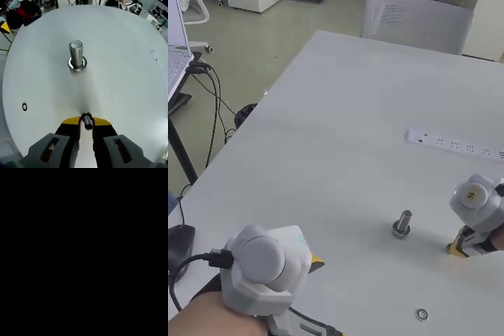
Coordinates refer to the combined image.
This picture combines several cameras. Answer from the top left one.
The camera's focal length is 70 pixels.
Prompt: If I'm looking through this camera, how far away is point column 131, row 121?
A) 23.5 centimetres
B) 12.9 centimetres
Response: B

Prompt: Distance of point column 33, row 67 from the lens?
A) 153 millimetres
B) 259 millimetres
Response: A

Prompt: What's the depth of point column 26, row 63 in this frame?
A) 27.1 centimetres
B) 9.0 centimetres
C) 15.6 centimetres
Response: C

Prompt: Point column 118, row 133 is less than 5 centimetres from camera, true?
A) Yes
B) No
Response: B

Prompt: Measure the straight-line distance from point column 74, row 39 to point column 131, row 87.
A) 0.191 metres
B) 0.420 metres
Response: A

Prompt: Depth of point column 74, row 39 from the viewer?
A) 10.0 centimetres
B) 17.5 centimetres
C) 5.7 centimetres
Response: B

